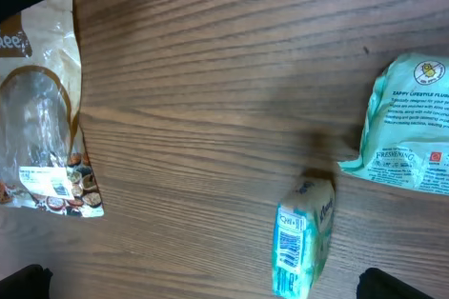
In order to align with the snack bag at (14, 61), should the arm translate left or right? Use a full sentence.
=> The snack bag at (14, 61) is positioned to the gripper's left.
Gripper-to-wipes packet at (439, 143) alignment offset, please. Measure in cm. Use a full sentence.
=> To center the wipes packet at (439, 143) on the tool axis, the gripper moves 12.0 centimetres to the right and 1.7 centimetres up.
By how much should the gripper move forward to bring its tips level with the wipes packet at (439, 143), in cm? Use a full sentence.
=> In the pointing direction, the distance still to close between the jaws and the wipes packet at (439, 143) is 8.2 centimetres.
Is the small teal pack at (304, 212) positioned to the left or right of the gripper in this frame? Use a full sentence.
=> To center on the small teal pack at (304, 212), the arm must translate right.
